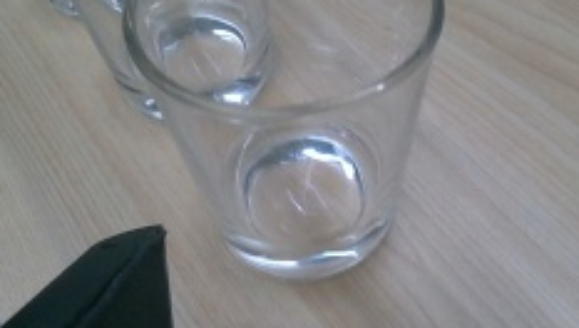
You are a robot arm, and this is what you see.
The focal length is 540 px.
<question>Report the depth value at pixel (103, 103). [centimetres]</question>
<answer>The estimated depth of pixel (103, 103) from the camera is 23.8 cm.</answer>
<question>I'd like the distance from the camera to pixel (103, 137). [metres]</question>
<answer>The depth of pixel (103, 137) is 0.225 m.</answer>
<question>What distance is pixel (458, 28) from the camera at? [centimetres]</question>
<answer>The z-distance from the camera to pixel (458, 28) is 24.9 cm.</answer>
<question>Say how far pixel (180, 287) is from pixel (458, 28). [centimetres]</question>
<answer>Pixel (458, 28) lies at a distance from pixel (180, 287) of about 16.8 cm.</answer>
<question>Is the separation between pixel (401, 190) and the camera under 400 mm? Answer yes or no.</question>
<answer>yes</answer>
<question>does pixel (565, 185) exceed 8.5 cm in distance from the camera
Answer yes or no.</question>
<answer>yes</answer>
